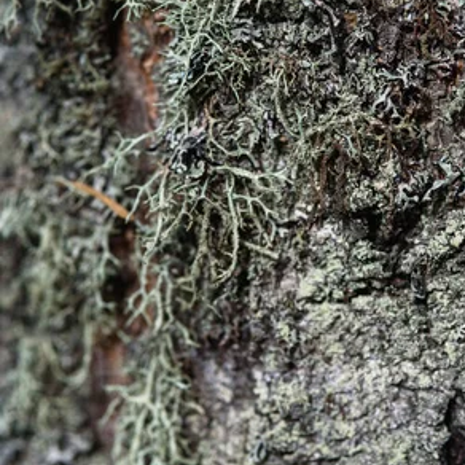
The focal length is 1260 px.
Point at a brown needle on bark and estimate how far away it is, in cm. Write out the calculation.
Location: (99, 196)
Edge pixels: (56, 177), (134, 218)
Size in the image = √((134 - 56)² + (218 - 177)²) = 88 px
True size ≈ 1.8 cm
Depth = focal length × true size / size in the image = 1260 × 1.8 / 88 = 25.8 cm
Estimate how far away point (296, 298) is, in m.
0.235
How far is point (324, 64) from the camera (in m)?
0.227
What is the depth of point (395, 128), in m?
0.225
